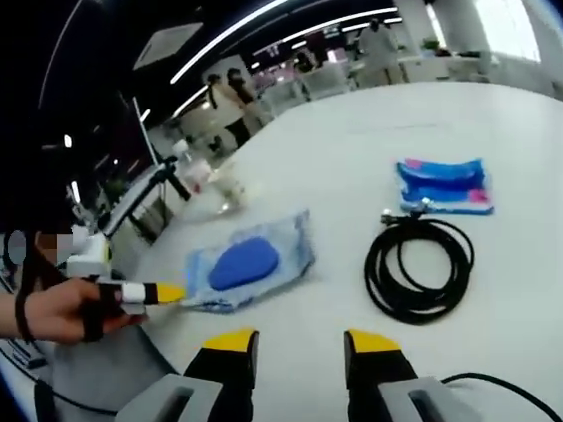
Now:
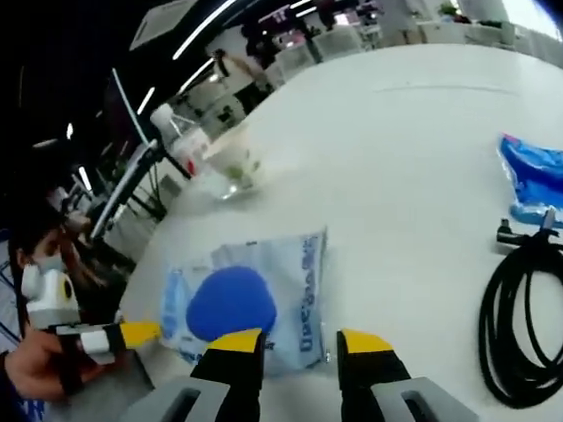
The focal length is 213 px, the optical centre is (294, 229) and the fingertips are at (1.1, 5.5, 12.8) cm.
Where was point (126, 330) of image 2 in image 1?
[160, 289]
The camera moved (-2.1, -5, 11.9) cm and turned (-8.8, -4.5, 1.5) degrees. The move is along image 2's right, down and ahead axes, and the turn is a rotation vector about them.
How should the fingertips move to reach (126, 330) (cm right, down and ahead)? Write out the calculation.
In image 1: (160, 289)
Lens distortion: too large to triangulate
Depth ≈ 14.5 cm
Right of the camera ≈ -17.0 cm
Down from the camera ≈ 10.2 cm
Offset = (right, down, depth) - fingertips = (-17.0, 10.2, 14.5) - (1.1, 5.5, 12.8) = (-18.1, 4.7, 1.7) cm
Between the fingers? no
